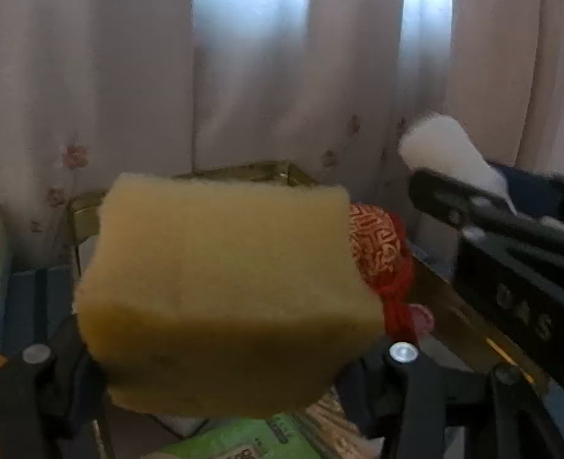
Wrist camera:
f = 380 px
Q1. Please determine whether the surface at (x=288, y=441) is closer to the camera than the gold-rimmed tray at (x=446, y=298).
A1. yes

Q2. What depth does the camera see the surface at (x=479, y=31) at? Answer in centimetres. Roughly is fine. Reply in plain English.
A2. In this image, the depth of the surface at (x=479, y=31) is roughly 22 cm.

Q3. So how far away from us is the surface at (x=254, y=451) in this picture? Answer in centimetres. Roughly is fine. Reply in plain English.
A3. The surface at (x=254, y=451) sits 14 cm from the camera.

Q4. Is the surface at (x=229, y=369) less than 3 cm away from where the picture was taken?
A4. no

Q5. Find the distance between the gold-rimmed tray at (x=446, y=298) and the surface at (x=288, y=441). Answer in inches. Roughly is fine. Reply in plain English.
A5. The vector from the gold-rimmed tray at (x=446, y=298) to the surface at (x=288, y=441) has a length of 5 in.

